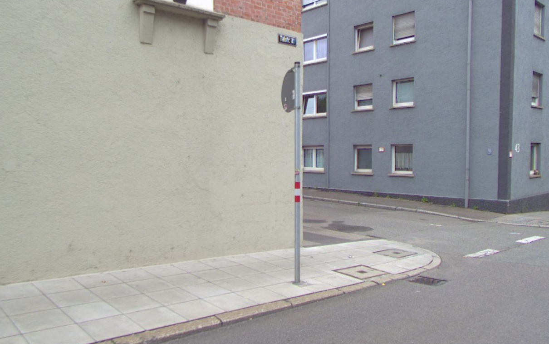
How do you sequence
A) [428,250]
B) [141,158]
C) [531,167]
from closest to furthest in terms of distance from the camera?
[141,158] < [428,250] < [531,167]

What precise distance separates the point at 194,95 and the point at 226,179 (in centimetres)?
146

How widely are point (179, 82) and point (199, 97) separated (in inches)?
16.0

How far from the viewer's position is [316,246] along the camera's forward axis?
8.96 meters

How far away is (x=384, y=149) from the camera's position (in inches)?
795

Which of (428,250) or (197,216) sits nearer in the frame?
(197,216)

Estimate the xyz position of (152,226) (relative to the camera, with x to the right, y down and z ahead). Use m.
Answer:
(-1.82, 0.78, 6.58)

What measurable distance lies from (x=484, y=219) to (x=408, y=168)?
17.7 feet

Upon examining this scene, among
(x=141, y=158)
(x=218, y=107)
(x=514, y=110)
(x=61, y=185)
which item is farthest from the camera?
(x=514, y=110)

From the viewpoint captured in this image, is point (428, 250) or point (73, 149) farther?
point (428, 250)

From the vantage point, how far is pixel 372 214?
15.2 metres

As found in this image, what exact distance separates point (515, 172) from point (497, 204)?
124cm

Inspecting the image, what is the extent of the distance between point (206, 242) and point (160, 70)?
272 cm

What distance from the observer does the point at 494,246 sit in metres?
10.1

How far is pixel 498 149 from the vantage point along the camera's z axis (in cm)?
1695

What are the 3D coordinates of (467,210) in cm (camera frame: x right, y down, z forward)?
(690, 132, 1685)

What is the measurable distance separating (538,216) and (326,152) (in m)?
9.37

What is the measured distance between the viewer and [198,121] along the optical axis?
23.3ft

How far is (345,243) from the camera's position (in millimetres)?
9568

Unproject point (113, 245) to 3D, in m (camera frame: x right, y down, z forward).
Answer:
(-2.26, 0.99, 6.16)

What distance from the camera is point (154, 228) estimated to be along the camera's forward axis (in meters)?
6.61

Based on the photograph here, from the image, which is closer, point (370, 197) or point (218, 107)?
point (218, 107)

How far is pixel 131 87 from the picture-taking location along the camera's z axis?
20.6 ft
